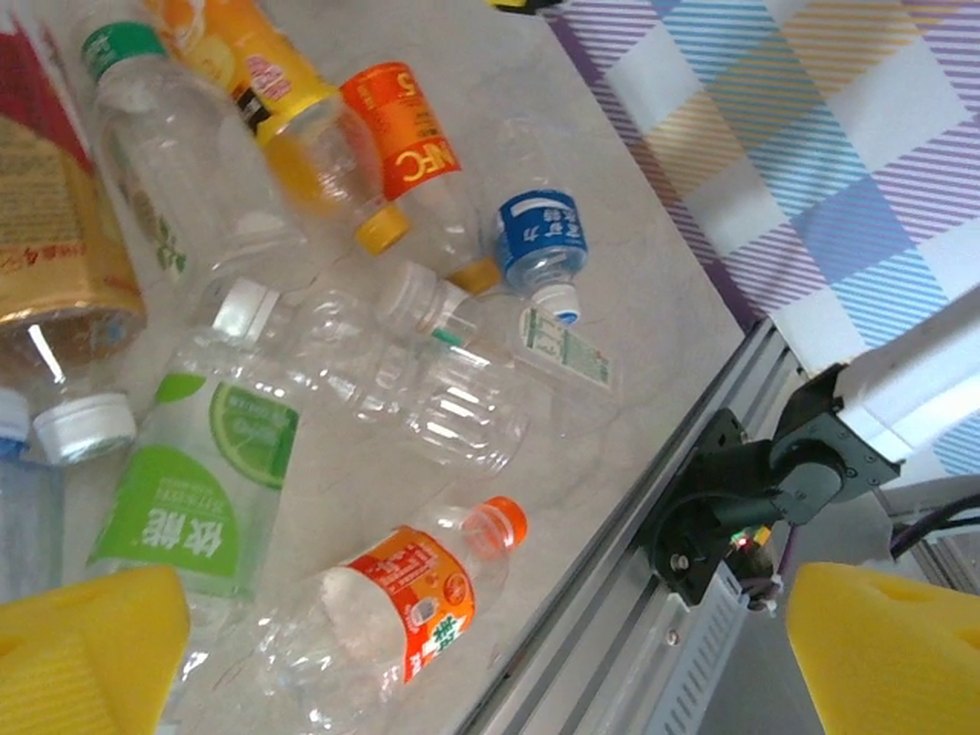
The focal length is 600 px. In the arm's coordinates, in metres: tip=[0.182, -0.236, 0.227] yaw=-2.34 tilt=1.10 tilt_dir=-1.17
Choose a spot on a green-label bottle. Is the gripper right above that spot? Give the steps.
Green-label bottle: at (186, 504)
Going straight down, the gripper lands at: (168, 664)
Error right in the image ≈ -0.017 m (measured in the arm's xy plane; from this camera angle, the point appears right of the landing spot)
Error up in the image ≈ 0.049 m
Image right, in the arm's axes = (cos(yaw), sin(yaw)) = (cos(-2.34), sin(-2.34)) = (-0.696, -0.718)
Image up, in the arm's axes = (-sin(yaw), cos(yaw)) = (0.718, -0.696)
Move = error right × image right + error up × image up = -0.017 × (-0.696, -0.718) + 0.049 × (0.718, -0.696) = (0.047, -0.022) m
Goal = tip + move = (0.182, -0.236) + (0.047, -0.022) = (0.229, -0.258) m
Length of the move = √(0.047² + (-0.022)²) = 0.052 m
Lined up (within 0.02 m)? 0.052 ≥ 0.02, so no
